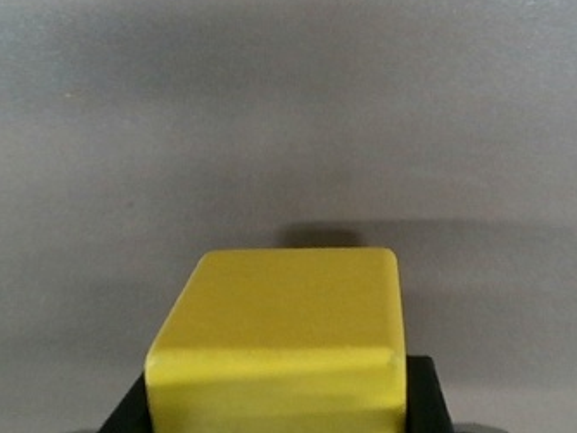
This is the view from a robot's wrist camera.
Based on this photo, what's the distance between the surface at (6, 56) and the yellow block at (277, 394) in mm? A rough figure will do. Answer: 126 mm.
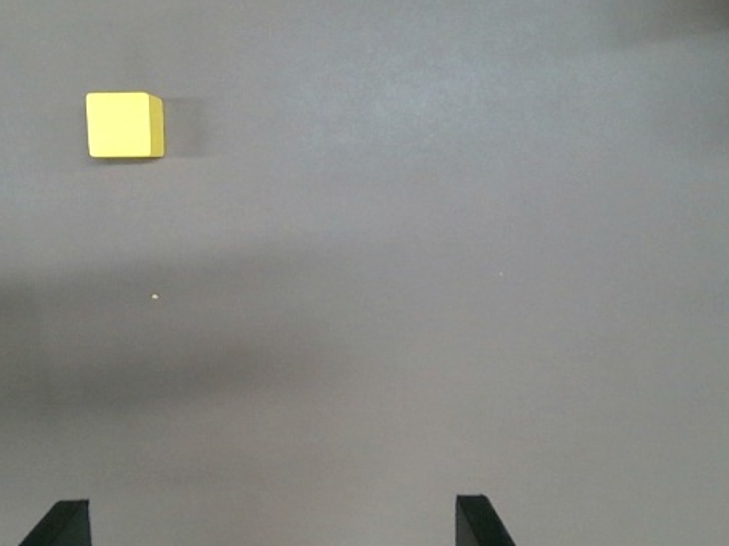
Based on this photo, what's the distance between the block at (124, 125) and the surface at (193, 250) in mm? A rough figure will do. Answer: 126 mm.
